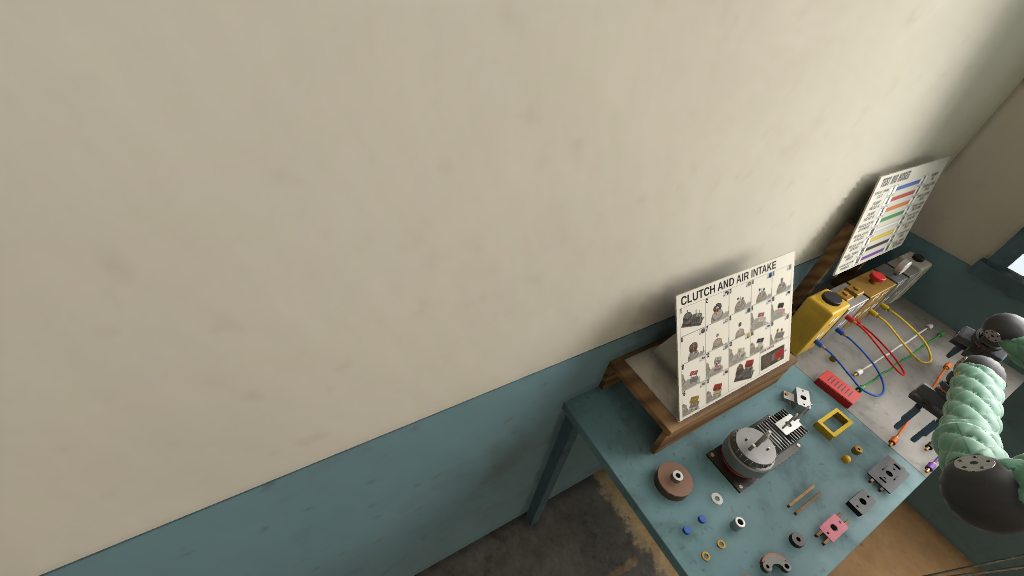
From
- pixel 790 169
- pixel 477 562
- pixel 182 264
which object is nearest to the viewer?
pixel 182 264

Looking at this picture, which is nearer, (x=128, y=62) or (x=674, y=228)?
(x=128, y=62)

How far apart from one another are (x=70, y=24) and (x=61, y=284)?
0.222 m

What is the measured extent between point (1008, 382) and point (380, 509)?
75.33 inches

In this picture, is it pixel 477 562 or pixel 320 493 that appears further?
pixel 477 562

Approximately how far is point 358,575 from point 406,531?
0.646ft

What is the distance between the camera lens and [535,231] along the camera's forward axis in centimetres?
67.0

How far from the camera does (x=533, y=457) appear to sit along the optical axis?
132.0 cm

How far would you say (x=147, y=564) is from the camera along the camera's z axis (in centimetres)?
71.6

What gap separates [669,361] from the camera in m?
1.114

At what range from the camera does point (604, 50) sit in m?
0.522

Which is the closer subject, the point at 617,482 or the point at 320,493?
the point at 320,493

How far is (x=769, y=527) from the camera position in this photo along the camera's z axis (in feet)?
3.238

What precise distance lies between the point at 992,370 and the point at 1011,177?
80.8cm

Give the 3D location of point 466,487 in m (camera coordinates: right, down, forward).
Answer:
(-0.121, 0.531, 1.204)

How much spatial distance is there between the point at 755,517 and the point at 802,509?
4.63 inches

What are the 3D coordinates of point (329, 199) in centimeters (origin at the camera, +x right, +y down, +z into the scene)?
(-19.0, -9.2, 47.0)

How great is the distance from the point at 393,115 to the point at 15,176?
28.7 centimetres

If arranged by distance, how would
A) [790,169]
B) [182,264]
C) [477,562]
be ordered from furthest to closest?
1. [477,562]
2. [790,169]
3. [182,264]

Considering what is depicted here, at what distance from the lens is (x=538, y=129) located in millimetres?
549

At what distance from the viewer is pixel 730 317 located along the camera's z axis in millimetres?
1037

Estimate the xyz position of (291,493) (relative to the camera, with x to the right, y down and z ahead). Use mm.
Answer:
(-387, 360, 792)

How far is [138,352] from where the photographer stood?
47.4cm
